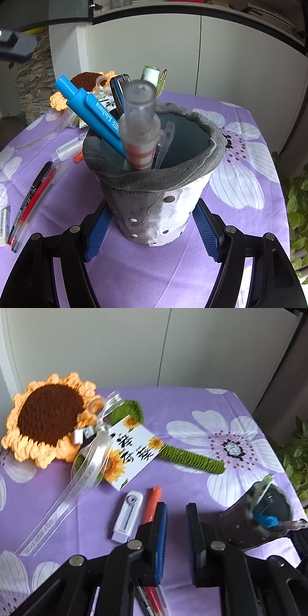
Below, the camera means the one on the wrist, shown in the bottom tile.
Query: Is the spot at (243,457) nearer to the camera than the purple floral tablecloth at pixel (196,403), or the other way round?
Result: The spot at (243,457).
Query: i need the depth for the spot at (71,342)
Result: 46.3 centimeters.
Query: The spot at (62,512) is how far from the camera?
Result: 25.2 centimeters.
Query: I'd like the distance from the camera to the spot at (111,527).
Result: 24.9 centimeters.
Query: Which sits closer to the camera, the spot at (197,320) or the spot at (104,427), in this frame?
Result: The spot at (104,427).
